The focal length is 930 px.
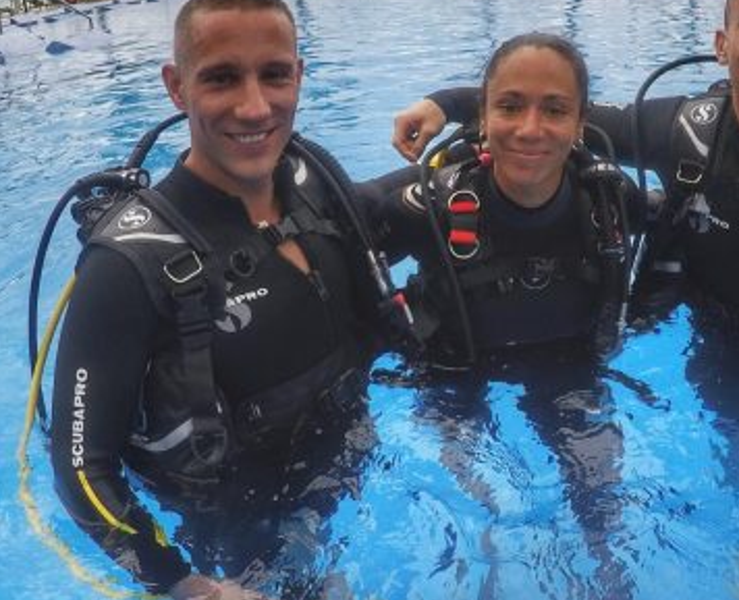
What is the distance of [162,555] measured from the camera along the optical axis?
95.6 inches

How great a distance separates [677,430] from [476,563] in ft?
4.31

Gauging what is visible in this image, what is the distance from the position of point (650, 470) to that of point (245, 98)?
274cm

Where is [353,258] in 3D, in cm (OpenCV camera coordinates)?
(-4, -13, 284)

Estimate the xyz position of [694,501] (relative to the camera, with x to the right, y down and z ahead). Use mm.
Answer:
(1388, 865, 3837)

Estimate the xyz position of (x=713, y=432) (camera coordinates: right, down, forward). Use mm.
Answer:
(1452, 566, 3779)

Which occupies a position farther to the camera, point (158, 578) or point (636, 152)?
point (636, 152)

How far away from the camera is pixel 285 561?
2894 mm

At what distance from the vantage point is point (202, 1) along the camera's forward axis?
2.47 metres

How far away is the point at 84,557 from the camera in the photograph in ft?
13.0

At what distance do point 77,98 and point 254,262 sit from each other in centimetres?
1325

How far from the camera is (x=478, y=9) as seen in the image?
22780 mm

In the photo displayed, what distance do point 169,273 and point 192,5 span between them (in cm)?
73

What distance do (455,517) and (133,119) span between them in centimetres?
1001

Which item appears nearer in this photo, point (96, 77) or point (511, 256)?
point (511, 256)

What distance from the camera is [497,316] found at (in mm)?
3060

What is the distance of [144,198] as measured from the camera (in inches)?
96.5

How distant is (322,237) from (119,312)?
67 cm

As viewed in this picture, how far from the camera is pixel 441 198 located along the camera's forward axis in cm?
299

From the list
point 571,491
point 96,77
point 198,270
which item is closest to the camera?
point 198,270

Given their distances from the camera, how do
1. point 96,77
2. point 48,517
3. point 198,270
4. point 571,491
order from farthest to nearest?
1. point 96,77
2. point 48,517
3. point 571,491
4. point 198,270

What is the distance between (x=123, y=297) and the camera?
2291 mm

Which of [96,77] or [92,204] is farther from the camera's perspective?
[96,77]
